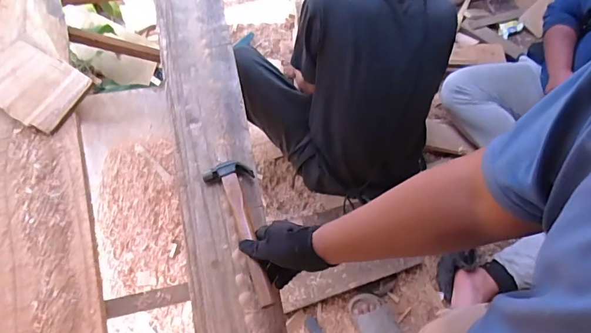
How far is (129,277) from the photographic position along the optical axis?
1.44m

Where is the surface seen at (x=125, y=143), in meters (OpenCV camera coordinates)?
(-0.641, -0.087, 1.563)

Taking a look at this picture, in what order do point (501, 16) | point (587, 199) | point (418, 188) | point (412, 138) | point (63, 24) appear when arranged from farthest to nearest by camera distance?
point (501, 16)
point (412, 138)
point (63, 24)
point (418, 188)
point (587, 199)

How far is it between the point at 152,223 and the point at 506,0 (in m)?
1.61

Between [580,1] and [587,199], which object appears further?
[580,1]

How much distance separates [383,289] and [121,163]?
101.3 cm

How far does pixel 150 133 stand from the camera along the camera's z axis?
1539mm

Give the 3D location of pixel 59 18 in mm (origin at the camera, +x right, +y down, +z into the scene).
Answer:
(-542, -339, 952)

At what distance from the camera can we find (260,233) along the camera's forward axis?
70.3 centimetres

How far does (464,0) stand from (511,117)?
621 mm

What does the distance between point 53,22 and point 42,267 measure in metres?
0.56

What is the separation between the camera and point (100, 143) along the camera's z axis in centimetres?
154.8

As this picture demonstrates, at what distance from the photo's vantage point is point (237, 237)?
751 mm

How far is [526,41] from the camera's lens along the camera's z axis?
1.58 metres

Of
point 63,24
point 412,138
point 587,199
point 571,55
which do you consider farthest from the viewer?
point 571,55

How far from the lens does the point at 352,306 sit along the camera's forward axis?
1.31m

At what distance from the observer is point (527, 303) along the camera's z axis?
0.33 m

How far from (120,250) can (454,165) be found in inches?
51.35

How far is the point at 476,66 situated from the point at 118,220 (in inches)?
53.25

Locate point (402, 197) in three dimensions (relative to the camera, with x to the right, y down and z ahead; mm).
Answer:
(132, 39, 512)

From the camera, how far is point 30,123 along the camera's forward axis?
32.33 inches

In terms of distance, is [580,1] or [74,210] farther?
[580,1]

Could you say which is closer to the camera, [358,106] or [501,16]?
[358,106]
